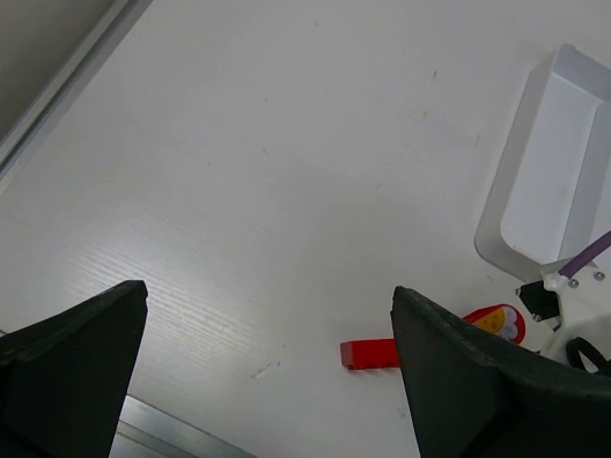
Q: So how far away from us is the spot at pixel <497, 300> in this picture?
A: 0.448 metres
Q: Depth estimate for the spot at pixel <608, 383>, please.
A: 0.073 metres
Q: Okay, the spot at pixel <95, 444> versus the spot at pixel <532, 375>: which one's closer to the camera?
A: The spot at pixel <532, 375>
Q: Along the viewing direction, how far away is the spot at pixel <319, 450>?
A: 0.368 metres
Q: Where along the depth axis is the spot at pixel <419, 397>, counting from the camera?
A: 0.118 metres
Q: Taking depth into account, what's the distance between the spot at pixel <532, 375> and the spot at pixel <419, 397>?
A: 0.047 metres
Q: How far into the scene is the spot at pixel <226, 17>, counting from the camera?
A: 0.474 metres
